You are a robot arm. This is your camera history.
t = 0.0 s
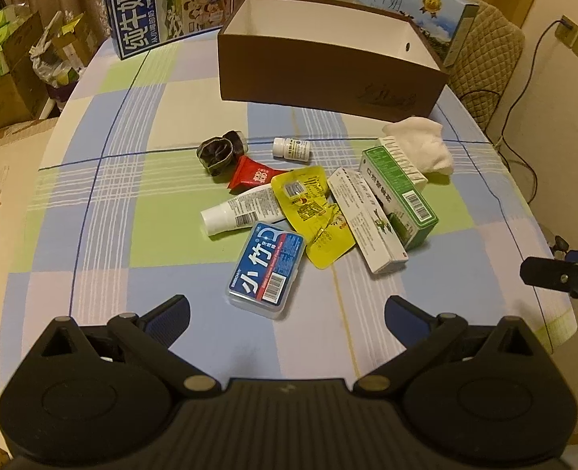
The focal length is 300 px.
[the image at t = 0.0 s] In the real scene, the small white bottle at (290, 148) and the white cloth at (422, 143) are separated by 180 millimeters, point to point.
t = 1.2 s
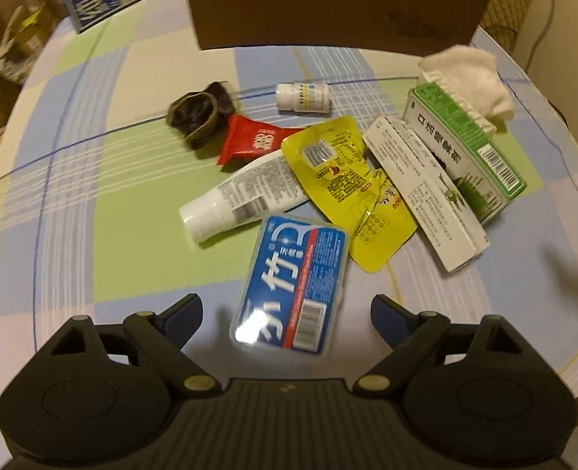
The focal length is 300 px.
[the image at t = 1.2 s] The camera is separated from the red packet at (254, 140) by 219 millimeters.
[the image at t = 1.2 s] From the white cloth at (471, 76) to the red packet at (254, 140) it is 226 millimeters.
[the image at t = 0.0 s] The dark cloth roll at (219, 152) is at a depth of 330 millimeters.
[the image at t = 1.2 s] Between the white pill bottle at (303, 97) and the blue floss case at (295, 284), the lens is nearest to the blue floss case.
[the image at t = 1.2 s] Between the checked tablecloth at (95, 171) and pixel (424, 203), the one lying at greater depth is the checked tablecloth at (95, 171).
